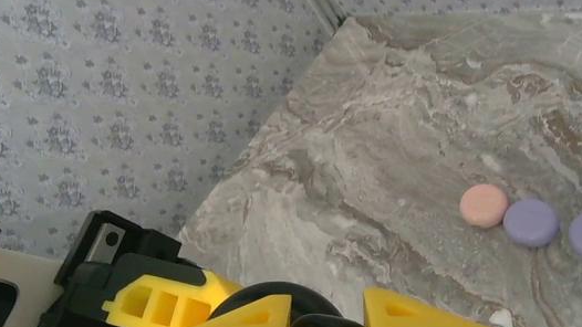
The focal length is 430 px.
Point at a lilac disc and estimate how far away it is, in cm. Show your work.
Position in the image: (531, 221)
Endpoints: (521, 243), (542, 201)
Size in the image = √((542 − 521)² + (243 − 201)²) = 47 px
Actual size ≈ 4.6 cm
Depth = focal length × actual size / size in the image = 430 × 4.6 / 47 = 42.1 cm
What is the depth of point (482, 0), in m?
0.68
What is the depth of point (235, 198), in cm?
71.3
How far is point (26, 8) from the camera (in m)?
0.59
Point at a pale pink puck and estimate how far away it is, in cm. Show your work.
Position in the image: (484, 201)
Endpoints: (463, 195), (502, 214)
Size in the image = √((502 − 463)² + (214 − 195)²) = 43 px
Actual size ≈ 4.4 cm
Depth = focal length × actual size / size in the image = 430 × 4.4 / 43 = 44.0 cm
